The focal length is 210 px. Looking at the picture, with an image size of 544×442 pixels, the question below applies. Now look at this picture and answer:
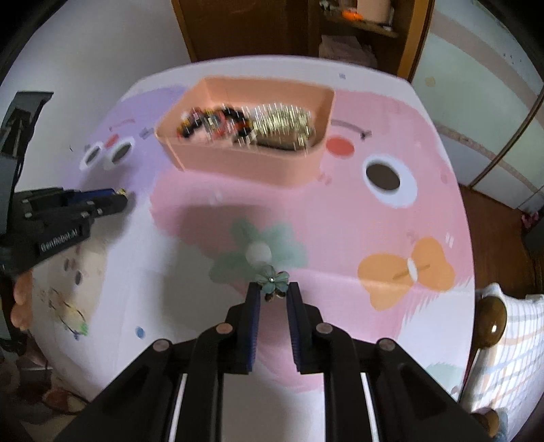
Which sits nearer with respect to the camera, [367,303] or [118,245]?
[367,303]

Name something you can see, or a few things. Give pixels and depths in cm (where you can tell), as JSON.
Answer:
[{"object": "small teal flower brooch", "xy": [273, 281], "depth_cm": 11.9}, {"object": "box", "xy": [245, 163], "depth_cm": 17.1}, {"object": "bed", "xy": [509, 340]}, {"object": "brown cabinet", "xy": [258, 30]}, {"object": "thin chain", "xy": [70, 315]}]

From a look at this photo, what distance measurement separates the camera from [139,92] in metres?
0.32

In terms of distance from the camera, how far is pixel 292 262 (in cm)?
16.7

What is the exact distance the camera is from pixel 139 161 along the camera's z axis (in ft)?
0.74

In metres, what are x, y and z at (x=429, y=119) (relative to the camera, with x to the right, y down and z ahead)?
(0.264, -0.193, 0.234)

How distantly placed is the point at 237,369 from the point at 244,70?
16.55 inches

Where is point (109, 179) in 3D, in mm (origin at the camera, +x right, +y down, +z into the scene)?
(-231, -78, 222)

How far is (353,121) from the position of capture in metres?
0.23

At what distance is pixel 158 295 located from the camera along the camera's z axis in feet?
0.53

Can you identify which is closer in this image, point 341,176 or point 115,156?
point 341,176

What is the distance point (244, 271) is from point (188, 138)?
177mm

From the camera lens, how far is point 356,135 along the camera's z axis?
0.22 m

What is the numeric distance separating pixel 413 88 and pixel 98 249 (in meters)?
1.05

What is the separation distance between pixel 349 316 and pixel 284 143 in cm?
16.0

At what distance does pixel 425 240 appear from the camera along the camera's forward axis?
0.16 metres

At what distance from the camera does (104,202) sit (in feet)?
0.45

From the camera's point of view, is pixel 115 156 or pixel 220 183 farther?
pixel 115 156
